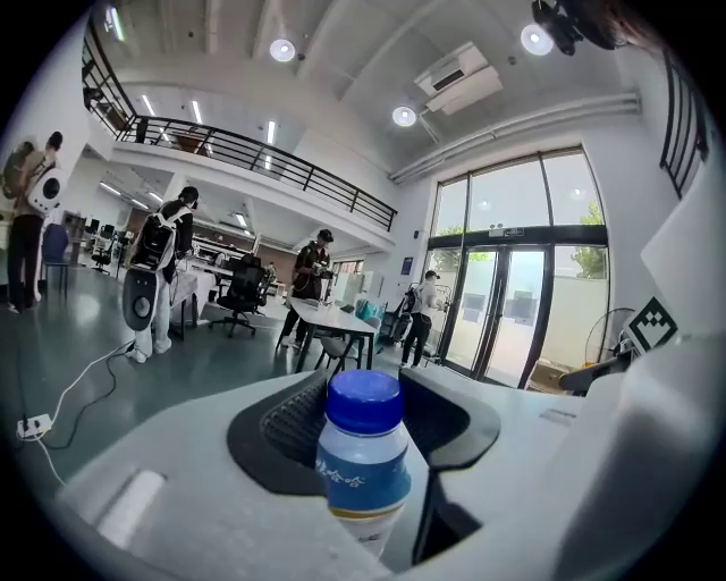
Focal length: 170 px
Input: Could you estimate how far pixel (368, 193) is from the camera? A rough figure will do. Say it as you would aloud.
Output: four hundred fifty-three centimetres
Input: Would you say pixel (222, 368) is behind pixel (288, 177), depth-wise, from the camera's view? True or false?
Output: false
Input: At what distance from the camera does pixel (490, 174) appear? A rough figure will do. Say it as you would aloud.
Output: two hundred ninety centimetres
Input: I'm trying to tell which is farther from the camera, pixel (385, 344) or pixel (283, 346).
Output: pixel (385, 344)
Input: Tell me the distance from the camera to pixel (259, 365). A rough figure will do. Say it as you would aloud.
Output: one hundred fifty-four centimetres
